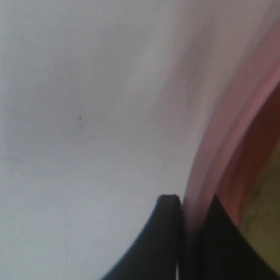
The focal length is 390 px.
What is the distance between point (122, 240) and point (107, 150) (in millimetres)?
49

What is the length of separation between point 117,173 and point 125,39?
0.060 meters

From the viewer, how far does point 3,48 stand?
151mm

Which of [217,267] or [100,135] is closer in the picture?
[217,267]

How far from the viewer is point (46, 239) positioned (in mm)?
187

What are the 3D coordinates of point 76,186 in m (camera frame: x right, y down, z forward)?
(-0.027, 0.020, 0.179)

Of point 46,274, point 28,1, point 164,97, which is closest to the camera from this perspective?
point 28,1

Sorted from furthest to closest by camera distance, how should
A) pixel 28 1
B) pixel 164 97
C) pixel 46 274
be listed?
pixel 46 274
pixel 164 97
pixel 28 1

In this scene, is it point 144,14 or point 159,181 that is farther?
point 159,181

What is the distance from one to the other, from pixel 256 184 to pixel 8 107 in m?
0.099

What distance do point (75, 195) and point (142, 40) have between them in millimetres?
75

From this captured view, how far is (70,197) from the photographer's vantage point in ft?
0.593

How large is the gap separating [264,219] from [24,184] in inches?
4.00

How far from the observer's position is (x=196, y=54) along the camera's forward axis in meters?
0.163

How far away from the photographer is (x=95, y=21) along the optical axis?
0.497 feet

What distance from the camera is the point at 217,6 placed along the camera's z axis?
0.157 metres

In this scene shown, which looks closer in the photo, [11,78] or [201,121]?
[11,78]

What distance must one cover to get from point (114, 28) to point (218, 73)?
0.049m

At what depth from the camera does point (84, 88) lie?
0.162 meters

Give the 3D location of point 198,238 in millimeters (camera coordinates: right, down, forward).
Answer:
(14, 23, 94)

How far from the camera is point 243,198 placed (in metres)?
0.121

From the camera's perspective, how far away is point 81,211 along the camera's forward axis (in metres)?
0.184

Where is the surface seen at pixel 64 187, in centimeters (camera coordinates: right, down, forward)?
(-3.3, 2.0, 17.8)
